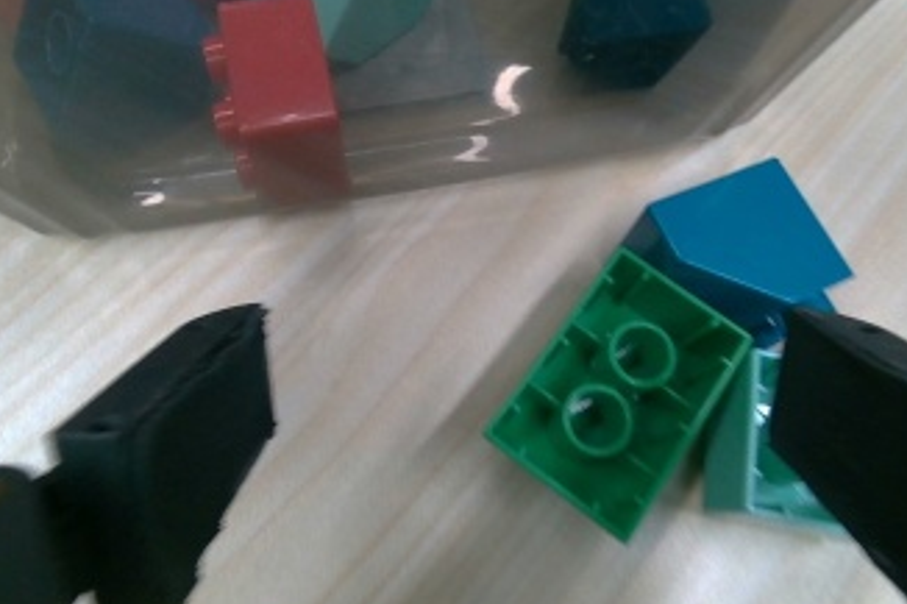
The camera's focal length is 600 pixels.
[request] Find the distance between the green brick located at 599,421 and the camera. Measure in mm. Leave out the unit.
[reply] 116
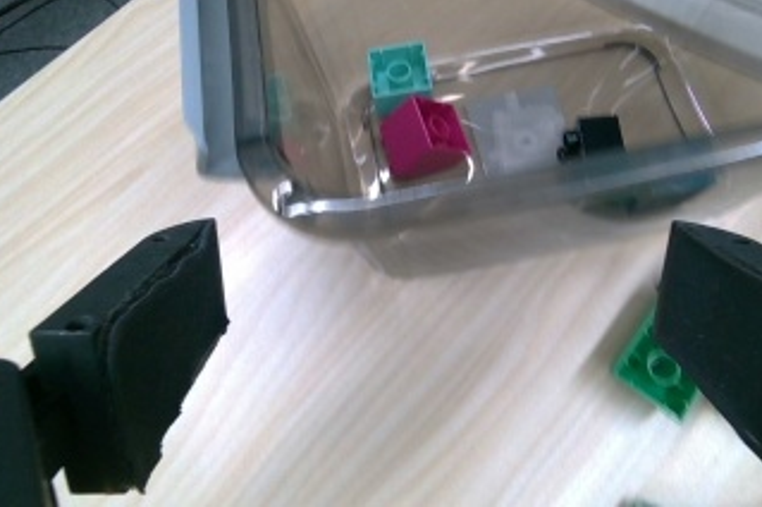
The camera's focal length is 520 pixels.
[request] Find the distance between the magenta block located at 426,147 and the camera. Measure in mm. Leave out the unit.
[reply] 260
